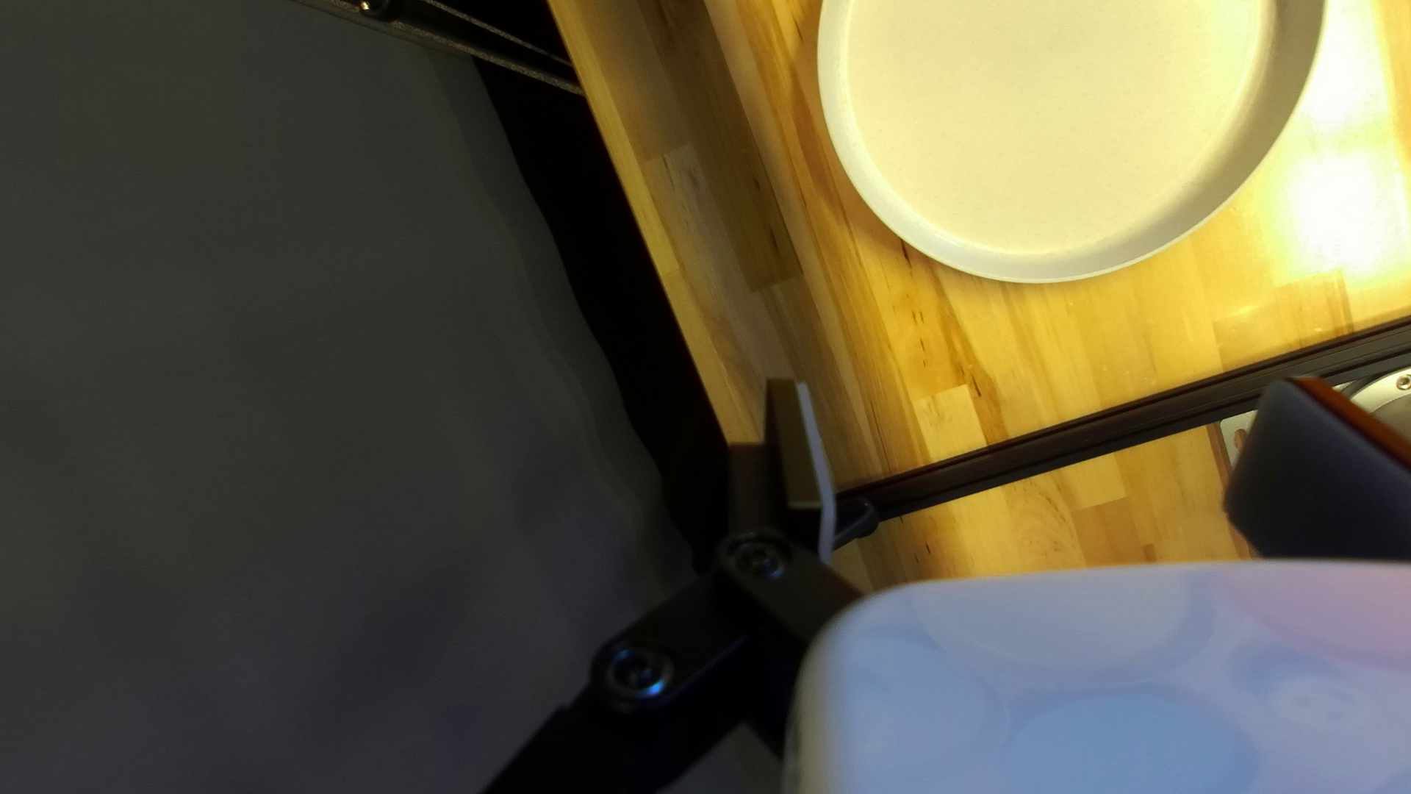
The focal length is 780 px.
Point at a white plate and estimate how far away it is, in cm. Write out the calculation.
Position in the image: (1055, 125)
Endpoints: (833, 141), (1273, 141)
Span in pixels = 1273 − 833 = 440 px
Actual span ≈ 22.5 cm
Distance = focal length × actual span ÷ span in pixels = 780 × 22.5 ÷ 440 = 39.9 cm
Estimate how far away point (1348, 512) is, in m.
0.123
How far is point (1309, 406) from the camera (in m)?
0.131
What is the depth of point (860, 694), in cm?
7.0
